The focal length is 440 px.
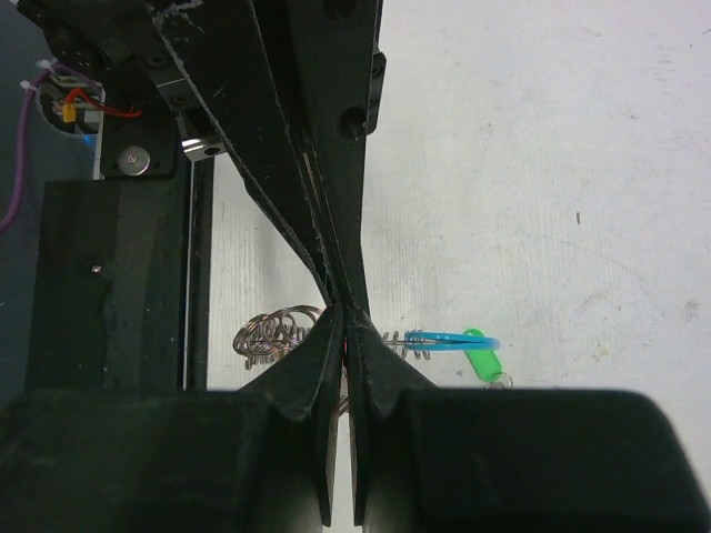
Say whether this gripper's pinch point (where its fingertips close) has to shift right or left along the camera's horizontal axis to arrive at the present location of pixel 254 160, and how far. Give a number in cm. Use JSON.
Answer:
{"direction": "left", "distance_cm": 2.4}

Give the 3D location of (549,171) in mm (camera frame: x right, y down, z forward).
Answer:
(190, -90, 420)

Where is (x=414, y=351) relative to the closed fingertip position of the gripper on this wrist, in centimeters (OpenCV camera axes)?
(5.7, 5.7, 23.4)

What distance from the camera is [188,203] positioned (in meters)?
0.412

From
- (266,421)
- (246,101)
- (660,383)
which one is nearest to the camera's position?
(266,421)

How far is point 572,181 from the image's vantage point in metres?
0.419

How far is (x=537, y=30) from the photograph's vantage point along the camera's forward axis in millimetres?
451

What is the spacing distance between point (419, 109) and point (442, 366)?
0.816 feet

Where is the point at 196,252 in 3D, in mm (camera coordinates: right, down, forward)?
(-145, -12, 404)

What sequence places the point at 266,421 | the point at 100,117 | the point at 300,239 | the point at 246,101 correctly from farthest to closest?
the point at 100,117
the point at 300,239
the point at 246,101
the point at 266,421

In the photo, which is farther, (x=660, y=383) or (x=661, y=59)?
(x=661, y=59)

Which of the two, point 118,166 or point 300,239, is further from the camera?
point 118,166

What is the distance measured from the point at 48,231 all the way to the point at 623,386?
1.772ft

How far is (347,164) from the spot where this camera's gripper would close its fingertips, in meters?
0.052

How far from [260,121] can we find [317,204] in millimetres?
31

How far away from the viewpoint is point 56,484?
2.9 cm

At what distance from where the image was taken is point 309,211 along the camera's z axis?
134 millimetres

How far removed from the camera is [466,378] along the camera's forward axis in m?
0.382

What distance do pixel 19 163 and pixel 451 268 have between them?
0.420 meters

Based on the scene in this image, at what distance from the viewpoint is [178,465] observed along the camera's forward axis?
0.097ft

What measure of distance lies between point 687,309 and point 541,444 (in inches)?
18.45

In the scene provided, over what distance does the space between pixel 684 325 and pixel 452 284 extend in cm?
21.4

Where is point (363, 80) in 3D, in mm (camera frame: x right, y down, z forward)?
(3, -48, 114)

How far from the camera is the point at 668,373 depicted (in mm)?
384

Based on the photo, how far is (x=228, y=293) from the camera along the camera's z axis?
0.395m

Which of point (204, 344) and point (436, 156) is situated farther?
point (436, 156)

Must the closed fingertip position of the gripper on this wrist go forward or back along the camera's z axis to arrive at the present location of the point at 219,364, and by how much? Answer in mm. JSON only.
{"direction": "forward", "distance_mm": 234}
